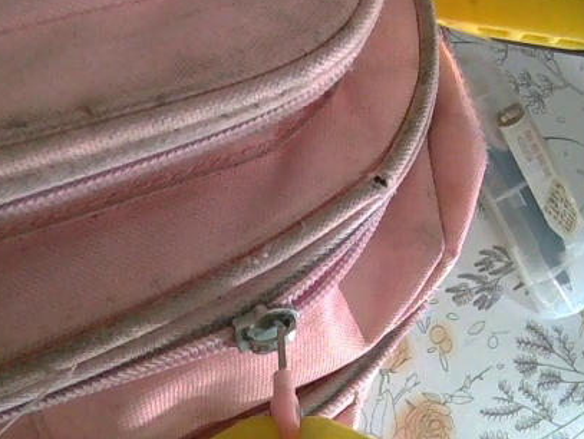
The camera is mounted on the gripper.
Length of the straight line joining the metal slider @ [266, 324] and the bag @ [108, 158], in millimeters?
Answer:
My estimate is 47mm.
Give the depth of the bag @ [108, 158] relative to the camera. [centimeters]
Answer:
The camera is 11.2cm from the bag @ [108, 158].
